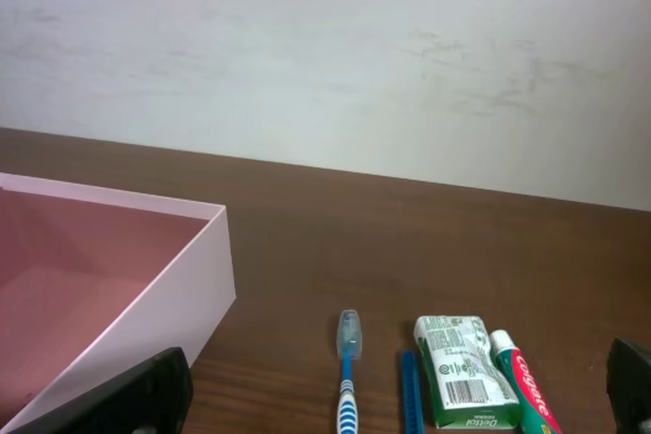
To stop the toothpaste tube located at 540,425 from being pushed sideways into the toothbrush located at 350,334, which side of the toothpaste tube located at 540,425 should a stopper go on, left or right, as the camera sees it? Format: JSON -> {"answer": "left"}
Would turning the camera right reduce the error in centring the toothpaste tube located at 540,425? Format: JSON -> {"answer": "yes"}
